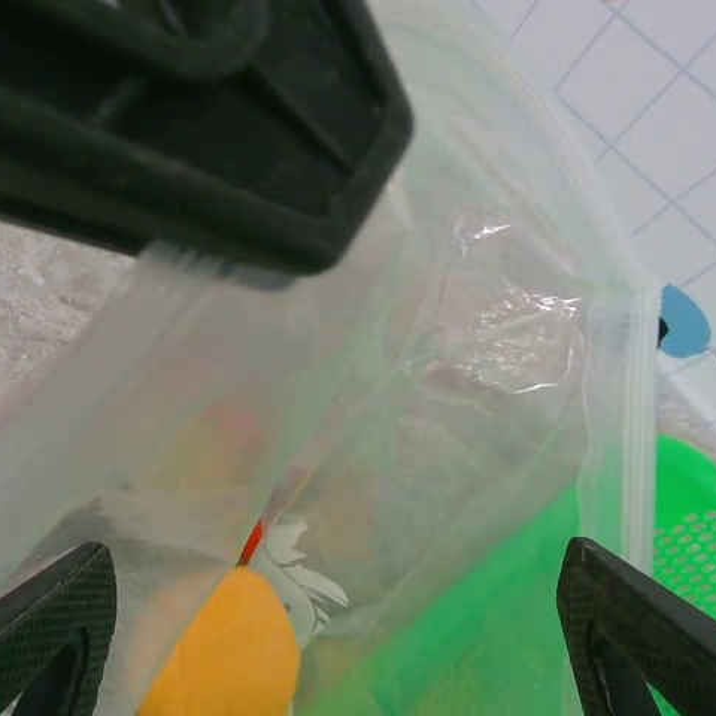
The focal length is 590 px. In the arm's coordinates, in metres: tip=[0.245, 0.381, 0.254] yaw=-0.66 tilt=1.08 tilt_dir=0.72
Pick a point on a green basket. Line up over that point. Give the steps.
Green basket: pixel (704, 522)
Going straight down, the gripper lands at: (166, 691)
Offset right in the image ~ 0.317 m
Offset up in the image ~ 0.099 m
Image right, in the arm's axes = (cos(yaw), sin(yaw)) = (cos(-0.66), sin(-0.66)) = (0.790, -0.613)
Image up, in the arm's axes = (-sin(yaw), cos(yaw)) = (0.613, 0.790)
Move = offset right * image right + offset up * image up = 0.317 * (0.790, -0.613) + 0.099 * (0.613, 0.790) = (0.311, -0.116) m
Target = tip + move = (0.245, 0.381) + (0.311, -0.116) = (0.556, 0.265) m
Distance to move = sqrt(0.311**2 + (-0.116)**2) = 0.332 m
Lined up already (within 0.02 m)? 0.332 >= 0.02, so no
